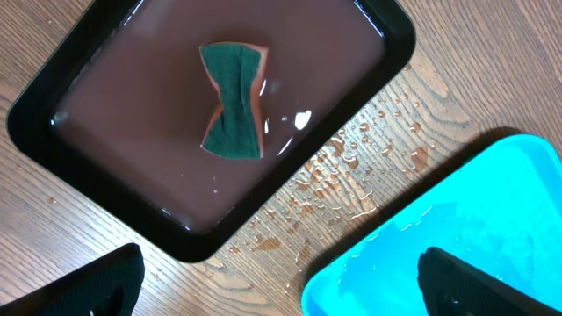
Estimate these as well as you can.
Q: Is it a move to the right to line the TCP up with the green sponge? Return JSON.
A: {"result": false}
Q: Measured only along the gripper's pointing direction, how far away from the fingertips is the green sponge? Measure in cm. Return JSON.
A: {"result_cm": 14.9}
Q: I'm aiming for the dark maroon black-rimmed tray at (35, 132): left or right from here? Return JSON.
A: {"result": "left"}
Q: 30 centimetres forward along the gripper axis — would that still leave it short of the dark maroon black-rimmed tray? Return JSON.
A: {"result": false}
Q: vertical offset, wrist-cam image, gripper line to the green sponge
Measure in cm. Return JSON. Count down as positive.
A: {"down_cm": -1.5}
